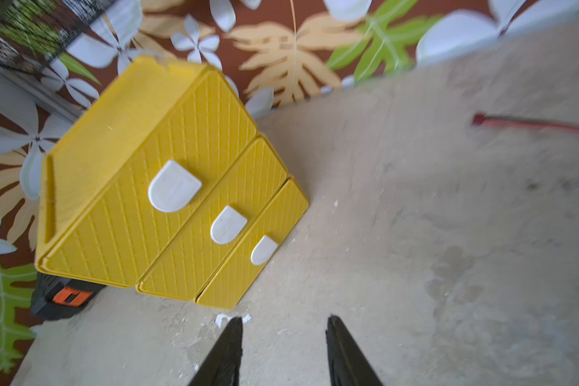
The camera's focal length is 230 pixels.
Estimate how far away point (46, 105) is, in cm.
60.6
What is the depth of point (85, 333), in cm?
45.0
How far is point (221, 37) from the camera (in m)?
0.42
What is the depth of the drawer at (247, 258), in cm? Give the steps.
True span ≈ 18.2 cm
Opposite edges: (212, 306), (300, 189)
Span in the image = √((300 − 212)² + (306 − 189)²) = 146 px
Depth = focal length × true span / span in the image = 230 × 18.2 / 146 = 28.7 cm
